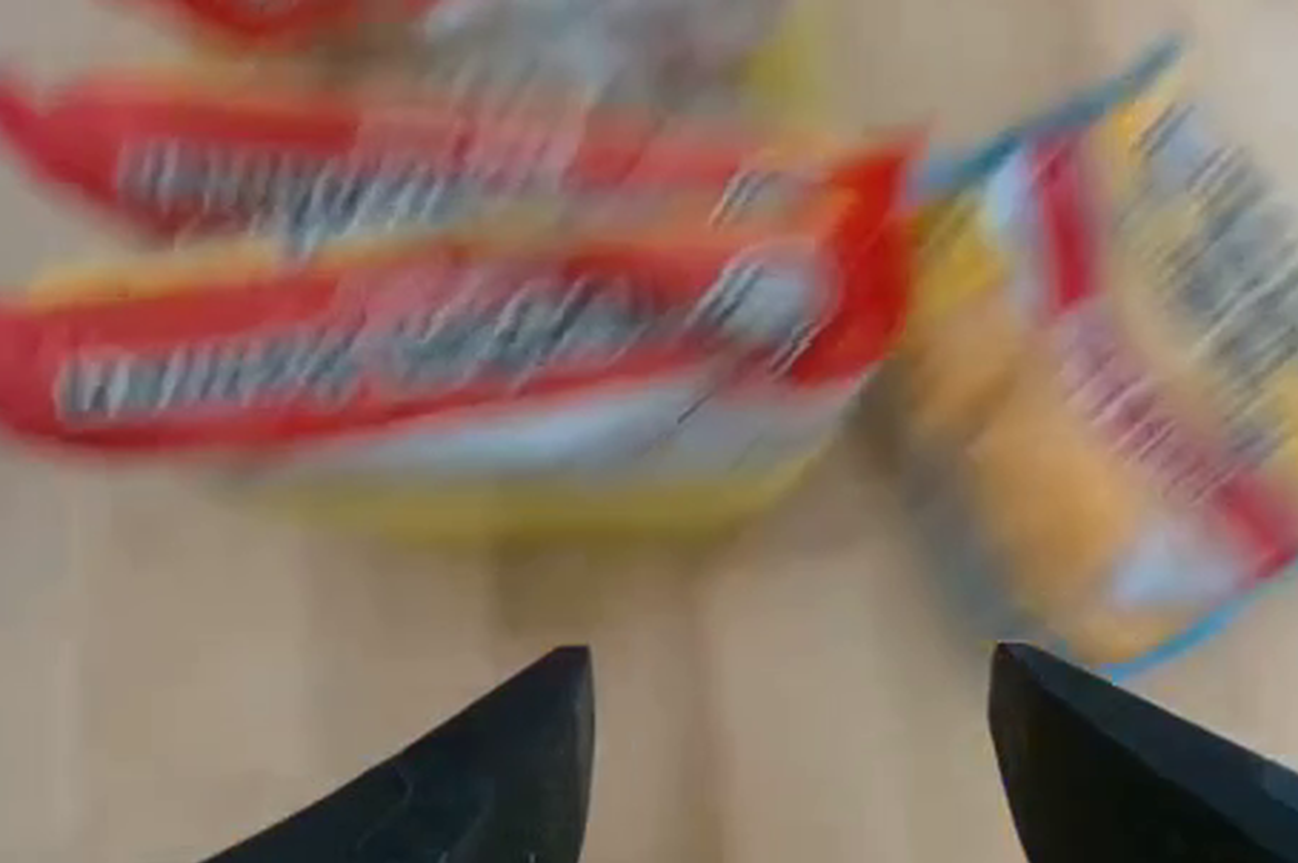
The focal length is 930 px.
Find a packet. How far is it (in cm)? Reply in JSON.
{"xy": [1119, 441], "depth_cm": 20.8}
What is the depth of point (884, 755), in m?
0.22
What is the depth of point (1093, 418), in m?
0.21
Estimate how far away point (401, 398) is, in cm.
14.8
